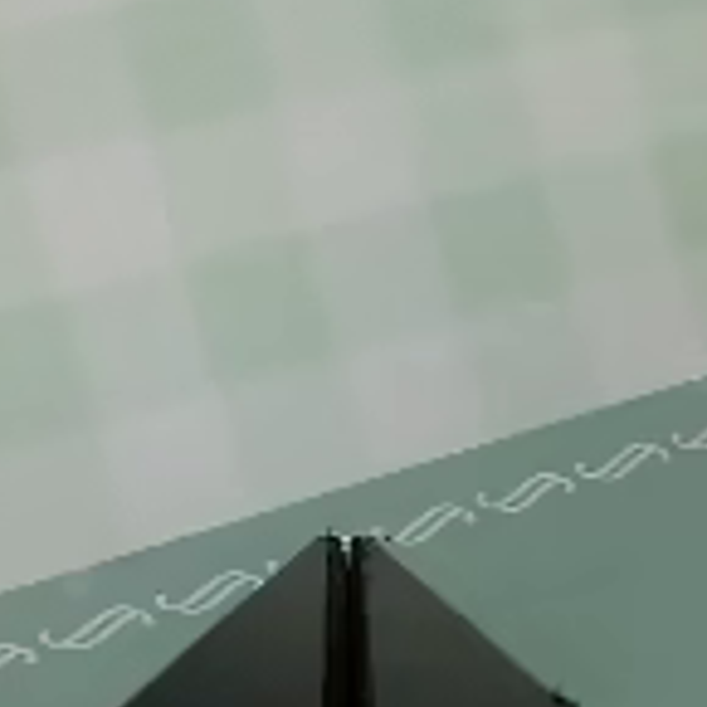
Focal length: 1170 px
### please estimate depth for point (607, 348)
Round it.
38 cm

### distance camera point (36, 31)
Round it.
35 cm

### What's the straight distance from point (36, 31) over to point (597, 46)? Round it.
18 cm

### Distance from point (680, 251) to point (514, 543)? Round it.
11 cm

